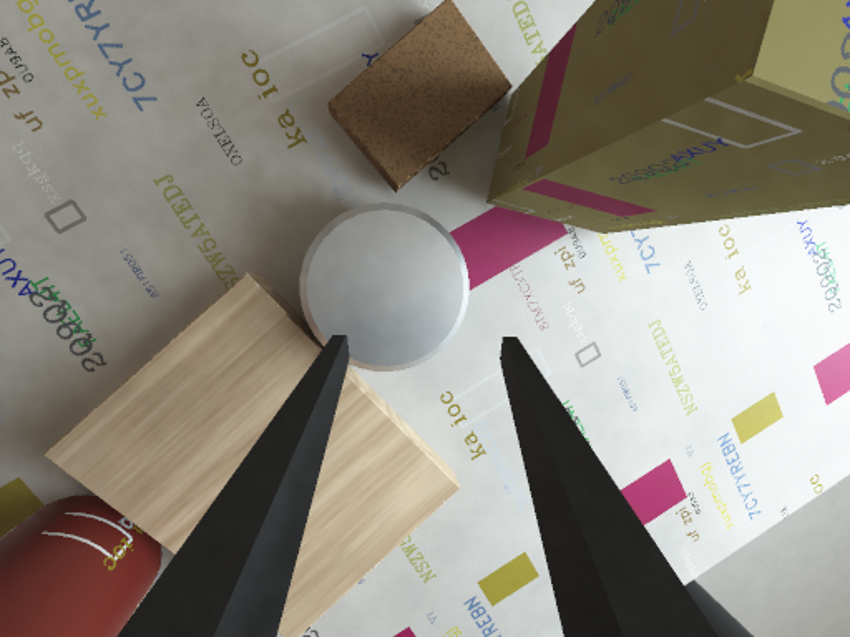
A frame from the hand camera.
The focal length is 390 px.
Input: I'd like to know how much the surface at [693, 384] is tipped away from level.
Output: 0 deg
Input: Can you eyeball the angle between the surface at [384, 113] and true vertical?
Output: 90 deg
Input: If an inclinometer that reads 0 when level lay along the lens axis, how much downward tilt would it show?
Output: 78 deg
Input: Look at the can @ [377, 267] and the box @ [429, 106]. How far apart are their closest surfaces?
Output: 0.010 metres
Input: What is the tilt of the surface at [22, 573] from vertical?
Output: 0 deg
